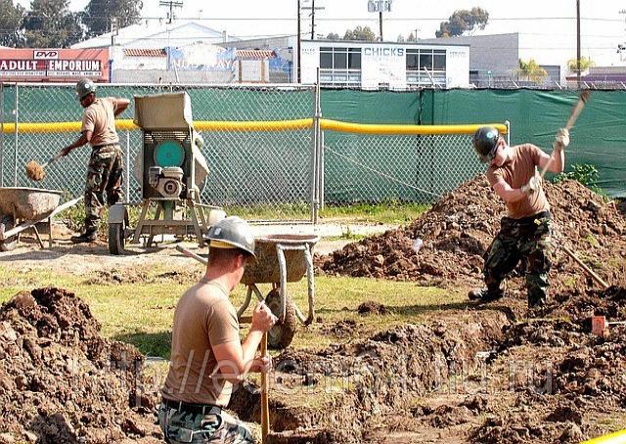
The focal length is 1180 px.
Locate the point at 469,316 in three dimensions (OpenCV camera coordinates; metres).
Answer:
(1.48, 0.89, 11.10)

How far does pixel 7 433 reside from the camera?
669 centimetres

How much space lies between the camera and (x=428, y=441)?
7320 millimetres

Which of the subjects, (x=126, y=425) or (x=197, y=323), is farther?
(x=126, y=425)

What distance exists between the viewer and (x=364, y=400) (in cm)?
817

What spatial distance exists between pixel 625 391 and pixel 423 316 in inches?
135

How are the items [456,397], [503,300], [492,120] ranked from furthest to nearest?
[492,120]
[503,300]
[456,397]

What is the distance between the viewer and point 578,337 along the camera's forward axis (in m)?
10.2

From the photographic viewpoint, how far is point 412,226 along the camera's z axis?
1555 cm

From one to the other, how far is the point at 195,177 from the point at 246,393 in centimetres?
700

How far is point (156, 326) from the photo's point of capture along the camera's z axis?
1060 cm

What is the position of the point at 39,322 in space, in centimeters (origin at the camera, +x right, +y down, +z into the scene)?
(-186, 68, 800)

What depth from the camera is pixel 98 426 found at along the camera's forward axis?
7.11m

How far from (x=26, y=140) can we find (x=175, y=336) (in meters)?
13.4

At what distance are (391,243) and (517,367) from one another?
219 inches

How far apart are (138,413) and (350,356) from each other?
1874mm

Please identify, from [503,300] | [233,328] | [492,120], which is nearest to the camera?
[233,328]

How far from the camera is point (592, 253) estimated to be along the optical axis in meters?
15.4

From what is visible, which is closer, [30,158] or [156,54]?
[30,158]

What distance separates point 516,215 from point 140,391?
5.04 meters

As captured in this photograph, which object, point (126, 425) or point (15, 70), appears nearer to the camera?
point (126, 425)

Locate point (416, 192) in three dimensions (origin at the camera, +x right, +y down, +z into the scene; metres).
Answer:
(1.89, -0.55, 21.55)

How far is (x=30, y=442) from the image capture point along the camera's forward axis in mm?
6723
